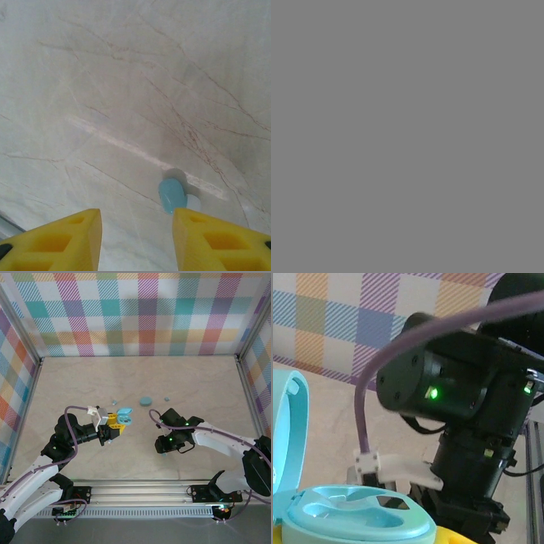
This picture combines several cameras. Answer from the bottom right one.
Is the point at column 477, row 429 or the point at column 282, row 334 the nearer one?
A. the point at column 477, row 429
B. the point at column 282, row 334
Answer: A. the point at column 477, row 429
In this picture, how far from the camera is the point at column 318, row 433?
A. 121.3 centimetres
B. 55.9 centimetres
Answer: B. 55.9 centimetres
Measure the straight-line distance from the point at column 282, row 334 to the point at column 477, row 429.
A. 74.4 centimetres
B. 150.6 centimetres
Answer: A. 74.4 centimetres
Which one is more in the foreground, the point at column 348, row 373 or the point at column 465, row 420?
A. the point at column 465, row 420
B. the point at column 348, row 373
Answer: A. the point at column 465, row 420
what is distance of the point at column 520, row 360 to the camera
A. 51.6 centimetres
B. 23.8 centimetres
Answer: B. 23.8 centimetres
